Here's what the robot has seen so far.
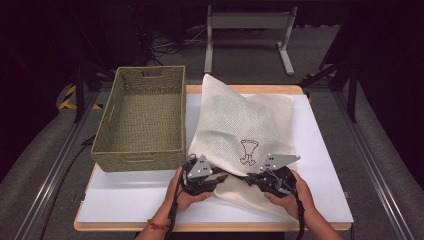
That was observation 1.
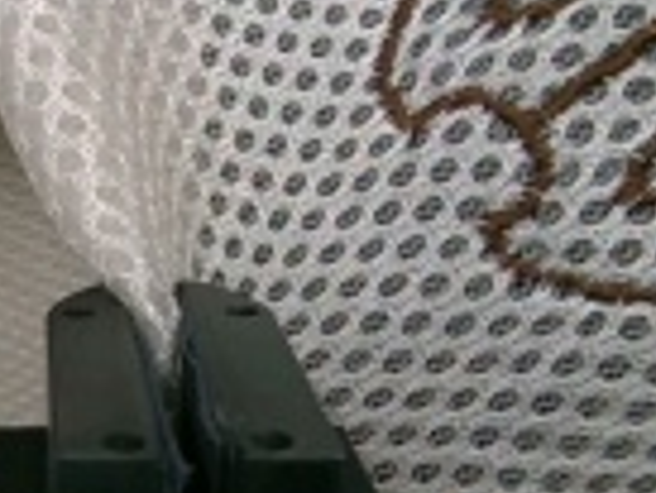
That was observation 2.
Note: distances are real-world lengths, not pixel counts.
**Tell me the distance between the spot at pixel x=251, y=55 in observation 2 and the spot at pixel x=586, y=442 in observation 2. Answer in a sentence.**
The vector from the spot at pixel x=251, y=55 in observation 2 to the spot at pixel x=586, y=442 in observation 2 has a length of 6.7 centimeters.

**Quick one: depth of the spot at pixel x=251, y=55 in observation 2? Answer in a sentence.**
From where the picture was taken, the spot at pixel x=251, y=55 in observation 2 is about 15.0 centimeters away.

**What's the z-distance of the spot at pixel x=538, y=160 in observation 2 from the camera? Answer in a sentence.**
The spot at pixel x=538, y=160 in observation 2 lies at roughly 14.0 centimeters from the camera.

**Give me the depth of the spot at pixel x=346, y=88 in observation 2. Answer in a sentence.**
The spot at pixel x=346, y=88 in observation 2 is at a depth of 15.1 centimeters.

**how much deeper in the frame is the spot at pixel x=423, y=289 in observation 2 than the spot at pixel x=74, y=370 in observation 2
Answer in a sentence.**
From the camera, the spot at pixel x=423, y=289 in observation 2 is more distant than the spot at pixel x=74, y=370 in observation 2 by 5.4 centimeters.

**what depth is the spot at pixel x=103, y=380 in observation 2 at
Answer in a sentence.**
The distance between the lens and the spot at pixel x=103, y=380 in observation 2 is 8.4 centimeters.

